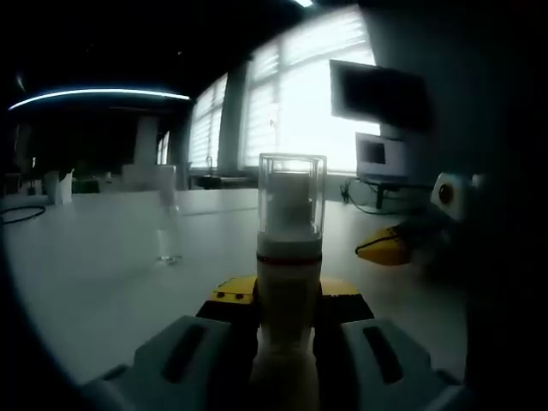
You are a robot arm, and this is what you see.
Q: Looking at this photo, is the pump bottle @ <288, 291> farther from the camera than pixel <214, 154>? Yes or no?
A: No
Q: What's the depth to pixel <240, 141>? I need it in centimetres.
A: 233.2
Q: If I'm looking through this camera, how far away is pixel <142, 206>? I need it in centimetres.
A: 48.0
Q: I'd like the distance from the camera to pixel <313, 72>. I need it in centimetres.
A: 151.7
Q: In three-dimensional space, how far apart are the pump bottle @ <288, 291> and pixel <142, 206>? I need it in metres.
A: 0.607
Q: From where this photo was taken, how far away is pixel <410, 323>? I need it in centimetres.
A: 10.2
